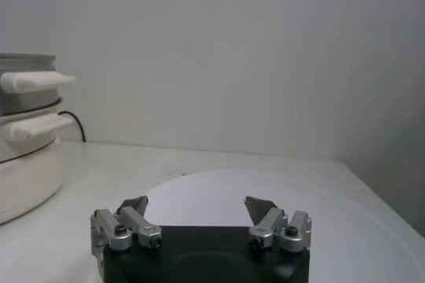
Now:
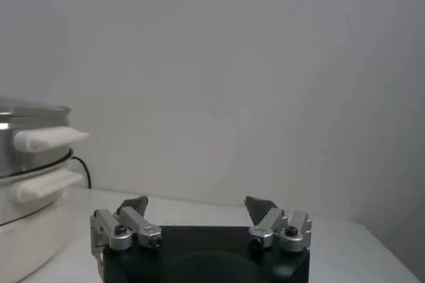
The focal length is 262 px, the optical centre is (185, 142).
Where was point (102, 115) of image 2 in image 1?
[90, 68]
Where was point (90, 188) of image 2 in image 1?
[84, 141]
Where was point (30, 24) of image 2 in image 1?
out of view
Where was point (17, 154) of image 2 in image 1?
[6, 96]
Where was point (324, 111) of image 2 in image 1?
[310, 53]
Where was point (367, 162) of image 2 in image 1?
[350, 103]
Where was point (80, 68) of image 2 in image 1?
[63, 19]
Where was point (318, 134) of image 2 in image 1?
[304, 77]
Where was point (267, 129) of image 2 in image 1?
[254, 74]
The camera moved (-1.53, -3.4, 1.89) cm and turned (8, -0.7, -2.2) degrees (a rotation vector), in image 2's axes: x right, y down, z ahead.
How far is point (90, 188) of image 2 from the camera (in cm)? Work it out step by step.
In image 1: (84, 141)
Lens distortion: small
Corrected for the turn = (84, 141) rotated by (-8, 0.7, 2.2) degrees = (86, 174)
Parallax in y = 174 - 188 = -14 px
Pixels from centre = 174 - 142 = 32 px
Depth = (focal length * move down - pixels from centre * move ahead) / parallax = (262 * (-3.4) - 32 * 1.89) / (-14) = (-890.8 - 60.48) / (-14) = -951.28 / (-14) = 67.9 cm
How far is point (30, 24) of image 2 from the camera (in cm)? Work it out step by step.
In image 1: out of view, so can't triangulate
Estimated depth: about 65.8 cm
